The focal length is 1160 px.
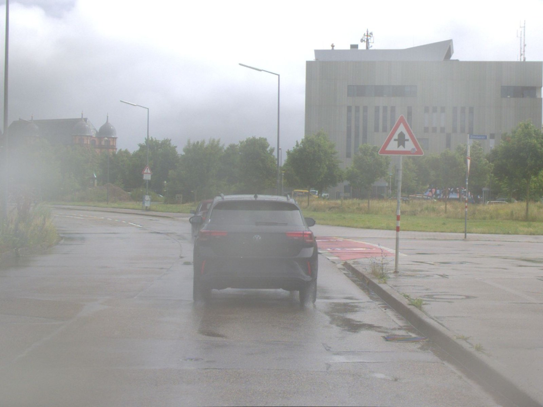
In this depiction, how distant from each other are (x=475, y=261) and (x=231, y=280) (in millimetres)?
6668

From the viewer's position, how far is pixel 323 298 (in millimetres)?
15605

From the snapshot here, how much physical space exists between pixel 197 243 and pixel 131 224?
0.94 metres

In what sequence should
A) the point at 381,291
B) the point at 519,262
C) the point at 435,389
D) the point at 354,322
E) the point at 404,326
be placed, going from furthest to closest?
the point at 519,262
the point at 381,291
the point at 354,322
the point at 404,326
the point at 435,389

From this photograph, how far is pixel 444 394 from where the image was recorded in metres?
9.38

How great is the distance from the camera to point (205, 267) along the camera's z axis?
611 inches

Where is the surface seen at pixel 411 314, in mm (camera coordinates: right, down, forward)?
(1817, 1441, 15130)

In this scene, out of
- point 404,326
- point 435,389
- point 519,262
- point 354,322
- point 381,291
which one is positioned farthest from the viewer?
point 519,262

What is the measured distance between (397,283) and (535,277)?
3355mm

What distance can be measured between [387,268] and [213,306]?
18.9ft

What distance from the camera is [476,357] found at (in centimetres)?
1055

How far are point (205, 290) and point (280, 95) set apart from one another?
632 centimetres

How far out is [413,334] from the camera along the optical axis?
1339cm

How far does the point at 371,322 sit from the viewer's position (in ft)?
49.5

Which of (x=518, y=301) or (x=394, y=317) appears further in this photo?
(x=518, y=301)

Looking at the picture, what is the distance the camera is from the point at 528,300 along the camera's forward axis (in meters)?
16.0

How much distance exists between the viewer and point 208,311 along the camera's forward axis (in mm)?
15593

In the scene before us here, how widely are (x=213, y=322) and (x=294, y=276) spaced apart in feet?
4.06

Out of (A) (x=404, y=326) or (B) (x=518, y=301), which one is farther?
(B) (x=518, y=301)

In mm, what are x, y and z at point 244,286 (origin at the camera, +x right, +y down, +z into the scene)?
(-362, 1110, 15597)

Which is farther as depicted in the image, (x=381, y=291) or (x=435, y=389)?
(x=381, y=291)

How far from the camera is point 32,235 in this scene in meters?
29.8

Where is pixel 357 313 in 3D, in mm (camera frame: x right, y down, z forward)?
(1169, 1481, 15740)
